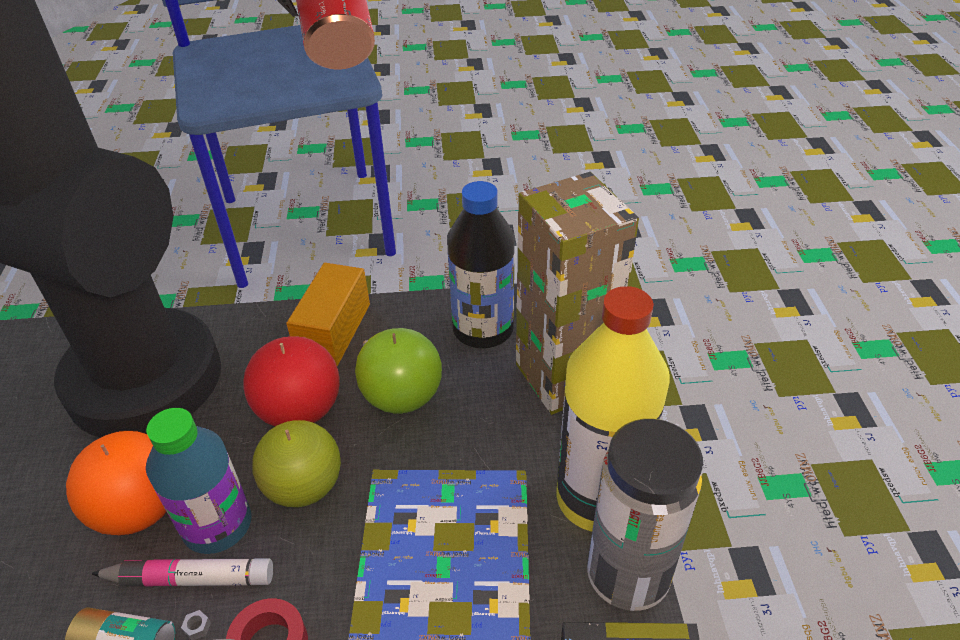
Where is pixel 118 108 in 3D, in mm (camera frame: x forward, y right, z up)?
(2604, -1211, 709)

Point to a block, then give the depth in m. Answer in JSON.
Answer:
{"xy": [331, 308], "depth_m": 0.711}

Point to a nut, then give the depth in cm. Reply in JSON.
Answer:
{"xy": [193, 619], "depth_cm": 55.0}

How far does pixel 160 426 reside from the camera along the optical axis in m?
0.525

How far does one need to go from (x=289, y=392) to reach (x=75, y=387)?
19.9cm

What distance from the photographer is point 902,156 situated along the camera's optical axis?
2298 millimetres

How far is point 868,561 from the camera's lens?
137.7 centimetres

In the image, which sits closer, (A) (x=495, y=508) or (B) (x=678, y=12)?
(A) (x=495, y=508)

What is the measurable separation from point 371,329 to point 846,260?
5.229ft

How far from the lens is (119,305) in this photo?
2.006 feet

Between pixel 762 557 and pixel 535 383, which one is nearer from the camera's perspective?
pixel 535 383

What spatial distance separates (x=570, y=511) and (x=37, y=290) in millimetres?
1806

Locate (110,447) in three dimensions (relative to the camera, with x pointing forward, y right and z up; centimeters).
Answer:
(57.6, -27.4, -9.4)

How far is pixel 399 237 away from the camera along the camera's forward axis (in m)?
2.071

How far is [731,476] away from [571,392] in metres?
1.113

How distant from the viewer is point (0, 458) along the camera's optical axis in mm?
660

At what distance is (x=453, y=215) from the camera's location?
2.136m

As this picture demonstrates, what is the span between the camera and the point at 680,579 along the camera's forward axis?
136.0 centimetres

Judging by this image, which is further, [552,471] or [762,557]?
[762,557]
